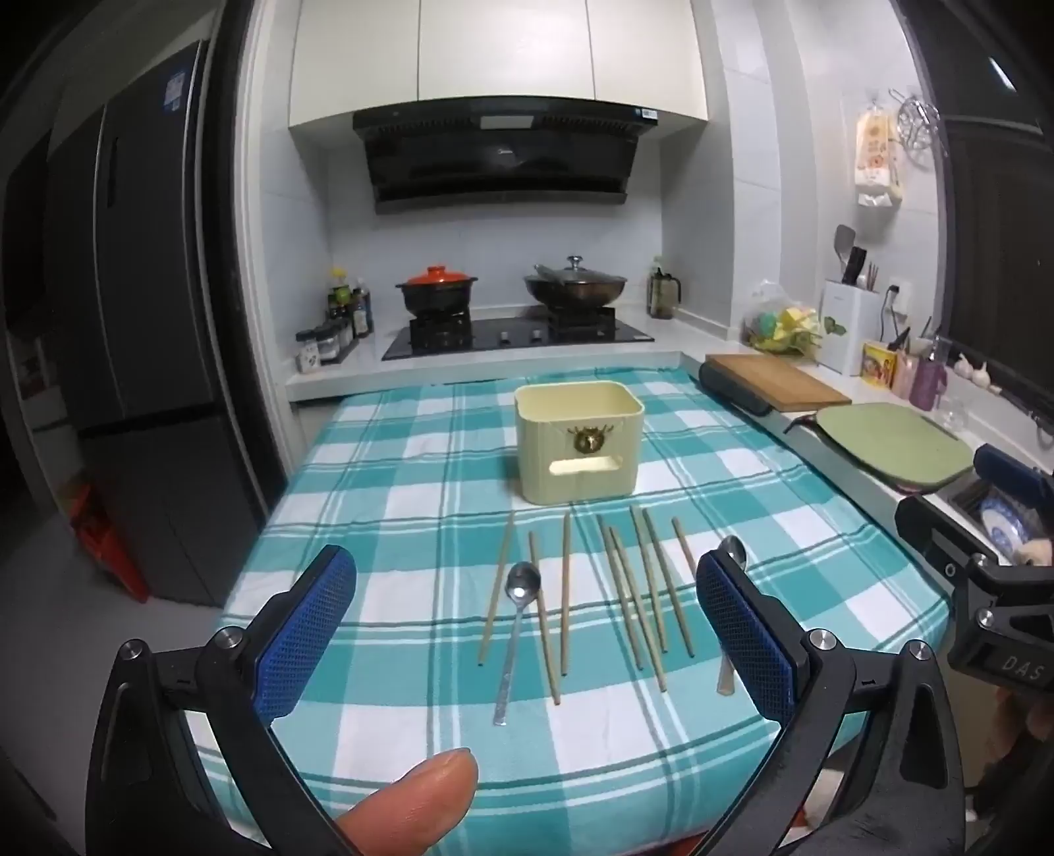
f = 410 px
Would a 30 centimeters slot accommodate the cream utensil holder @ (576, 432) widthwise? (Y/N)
Y.
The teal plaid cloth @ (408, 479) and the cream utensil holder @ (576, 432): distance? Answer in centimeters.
28 centimeters.
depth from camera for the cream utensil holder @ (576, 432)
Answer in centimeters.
50 centimeters.
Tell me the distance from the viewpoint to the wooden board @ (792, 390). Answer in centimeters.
68 centimeters.
